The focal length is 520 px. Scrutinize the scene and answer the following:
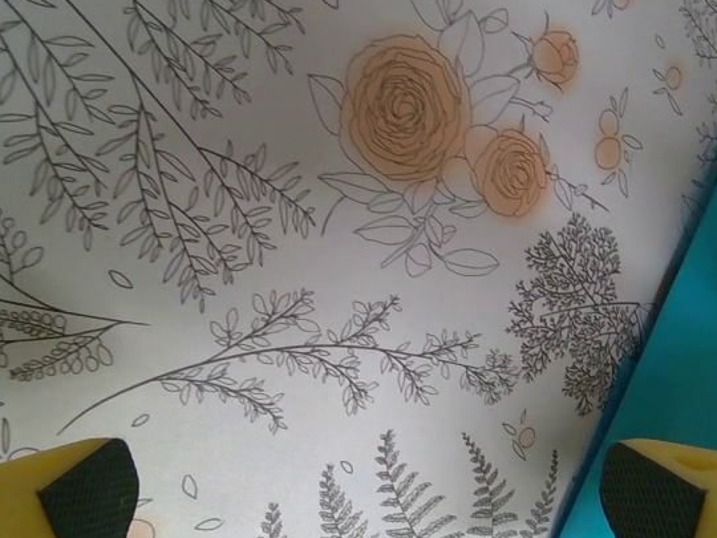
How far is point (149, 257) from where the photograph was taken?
4.68 inches

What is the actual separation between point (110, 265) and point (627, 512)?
4.62 inches

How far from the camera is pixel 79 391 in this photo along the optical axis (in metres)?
0.117

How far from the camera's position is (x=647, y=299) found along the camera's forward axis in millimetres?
194

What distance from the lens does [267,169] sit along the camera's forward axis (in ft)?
0.418

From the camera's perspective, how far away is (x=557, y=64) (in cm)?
16.1

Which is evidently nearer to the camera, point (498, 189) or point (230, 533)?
point (230, 533)

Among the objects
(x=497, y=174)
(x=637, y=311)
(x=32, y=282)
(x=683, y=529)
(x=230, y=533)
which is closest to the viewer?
(x=683, y=529)

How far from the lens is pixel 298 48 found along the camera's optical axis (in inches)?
4.99

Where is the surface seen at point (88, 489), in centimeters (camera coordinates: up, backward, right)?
(-3.5, -8.2, -4.3)

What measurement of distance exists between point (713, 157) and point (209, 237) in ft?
0.644

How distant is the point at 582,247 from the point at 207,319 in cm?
12.6

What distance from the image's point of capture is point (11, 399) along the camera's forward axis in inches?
4.38

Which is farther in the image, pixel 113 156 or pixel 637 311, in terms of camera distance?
pixel 637 311

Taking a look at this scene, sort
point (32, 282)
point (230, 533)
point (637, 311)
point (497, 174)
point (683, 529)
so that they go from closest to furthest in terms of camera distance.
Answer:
point (683, 529) → point (32, 282) → point (230, 533) → point (497, 174) → point (637, 311)

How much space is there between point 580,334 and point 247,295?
0.120 metres

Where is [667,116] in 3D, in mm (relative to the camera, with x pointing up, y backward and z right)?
(56, -185, 114)

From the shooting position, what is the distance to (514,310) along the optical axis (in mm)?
167

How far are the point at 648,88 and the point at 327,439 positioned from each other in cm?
16.2

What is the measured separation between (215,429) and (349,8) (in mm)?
112

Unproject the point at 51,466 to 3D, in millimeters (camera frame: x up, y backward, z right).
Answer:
(-30, -80, -47)

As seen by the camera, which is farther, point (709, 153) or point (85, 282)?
point (709, 153)

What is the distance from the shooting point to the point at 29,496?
0.071 m
